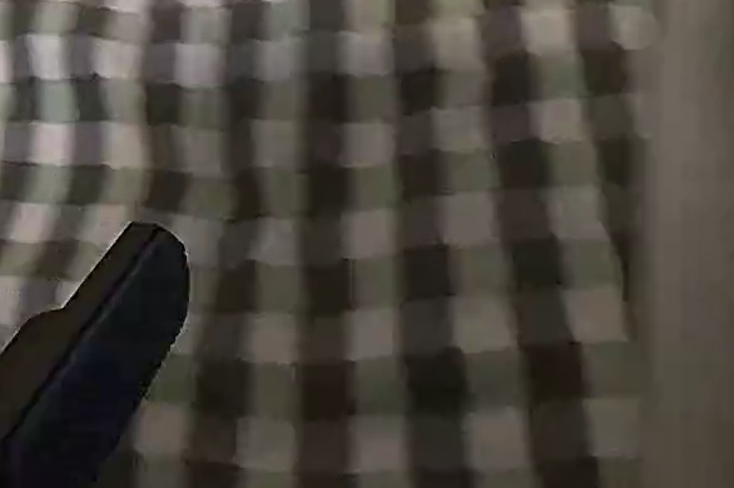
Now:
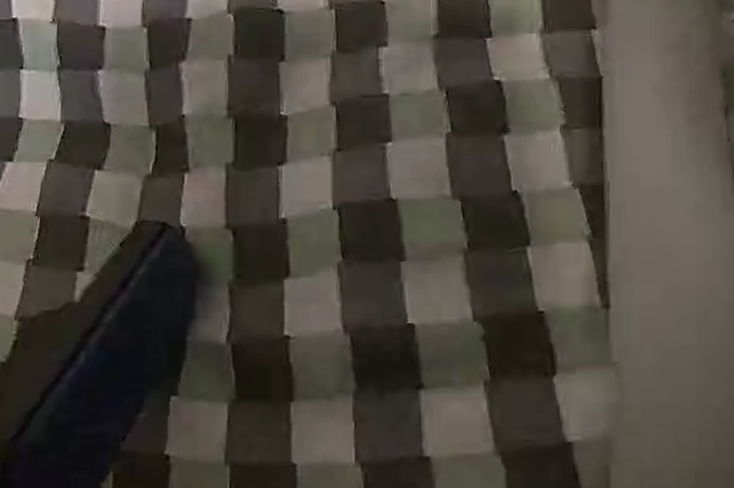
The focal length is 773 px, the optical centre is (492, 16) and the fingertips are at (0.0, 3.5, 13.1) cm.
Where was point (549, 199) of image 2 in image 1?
[584, 245]
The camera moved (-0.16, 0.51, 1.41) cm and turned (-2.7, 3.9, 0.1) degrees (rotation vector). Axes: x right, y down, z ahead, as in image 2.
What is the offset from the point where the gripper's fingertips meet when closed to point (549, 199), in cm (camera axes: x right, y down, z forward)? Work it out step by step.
Match in image 1: (584, 245)
Lens distortion: small
With the camera's turn undone = (584, 245) rotated by (2.7, -3.9, -0.1) degrees = (531, 205)
Disparity in x = 531 - 549 = -18 px
Pixels from centre = 531 - 492 = 39 px
Depth = (focal length · move right - pixels from centre · move ahead) / disparity = (773 · (-0.16) - 39 · 1.41) / (-18) = (-123.68 - 54.99) / (-18) = -178.67 / (-18) = 9.9 cm
Right of the camera = (x - centre x) · depth / focal length = (549 - 492) · 9.9 / 773 = 0.7 cm
Down from the camera = (y - centre y) · depth / focal length = (199 - 16) · 9.9 / 773 = 2.3 cm
Offset = (right, down, depth) - fingertips = (0.7, 2.3, 9.9) - (0.0, 3.5, 13.1) = (0.7, -1.2, -3.2) cm
Would the fingertips close on that exact spot? no
